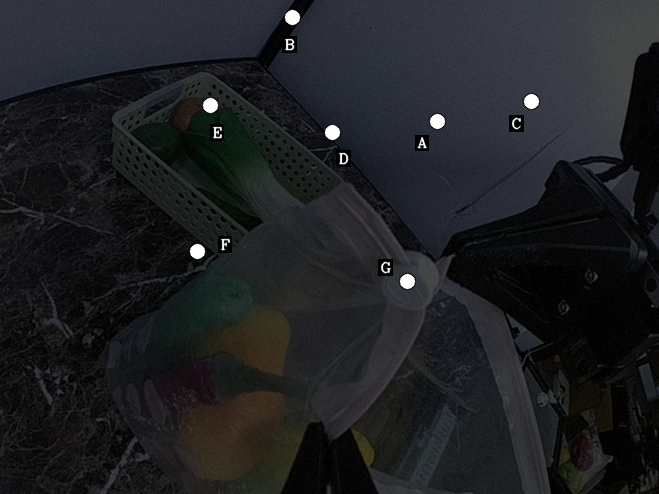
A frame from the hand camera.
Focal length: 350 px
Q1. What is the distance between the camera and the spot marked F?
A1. 0.431 m.

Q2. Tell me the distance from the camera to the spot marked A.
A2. 0.675 m.

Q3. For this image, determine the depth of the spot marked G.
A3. 0.100 m.

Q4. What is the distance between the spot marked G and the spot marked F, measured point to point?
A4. 0.377 m.

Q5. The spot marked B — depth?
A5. 0.715 m.

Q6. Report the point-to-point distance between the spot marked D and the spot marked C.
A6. 0.459 m.

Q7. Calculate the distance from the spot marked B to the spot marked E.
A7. 0.410 m.

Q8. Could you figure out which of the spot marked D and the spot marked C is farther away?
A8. The spot marked D.

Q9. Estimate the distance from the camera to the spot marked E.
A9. 0.494 m.

